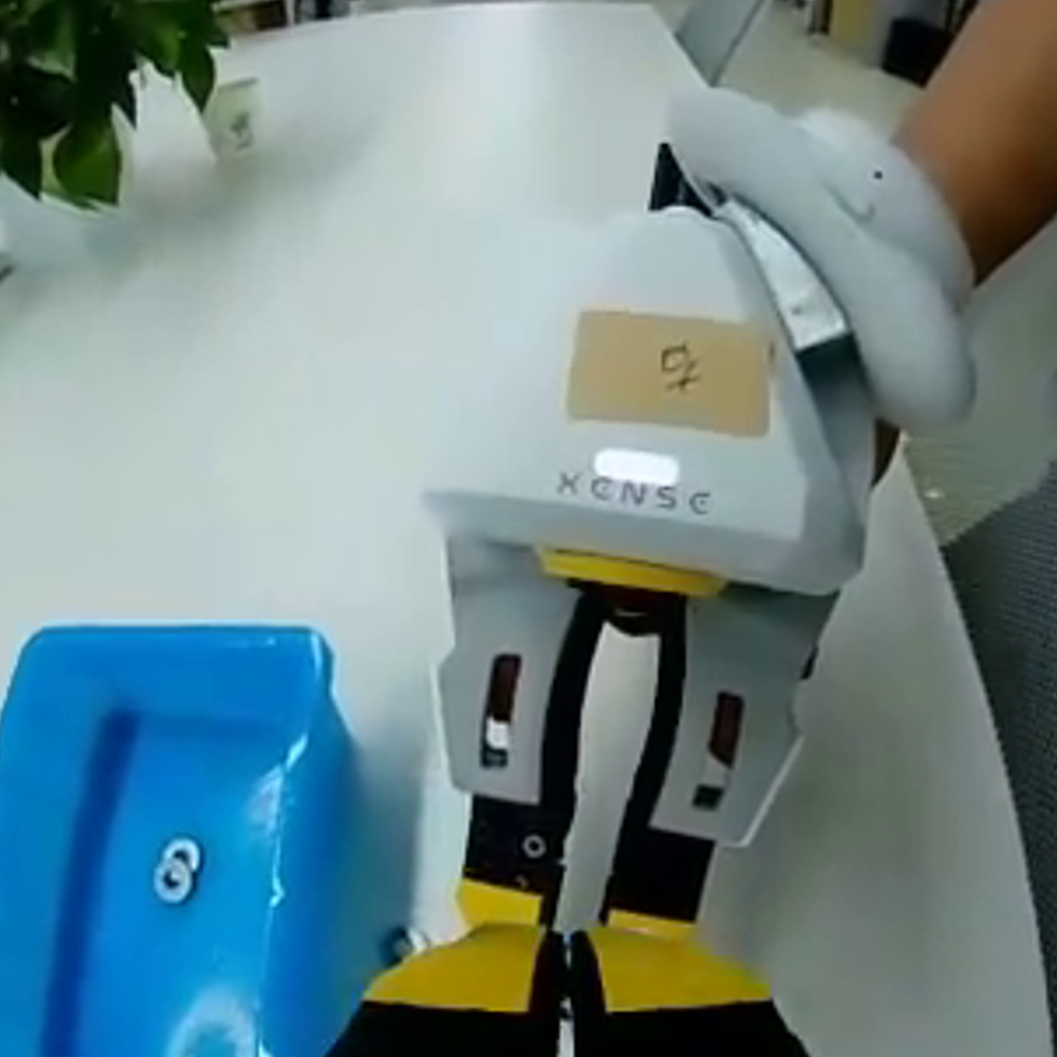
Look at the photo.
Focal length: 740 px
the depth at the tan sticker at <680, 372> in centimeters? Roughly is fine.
9

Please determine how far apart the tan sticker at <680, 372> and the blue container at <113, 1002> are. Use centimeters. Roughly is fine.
25

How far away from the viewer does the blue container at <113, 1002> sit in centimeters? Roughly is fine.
19

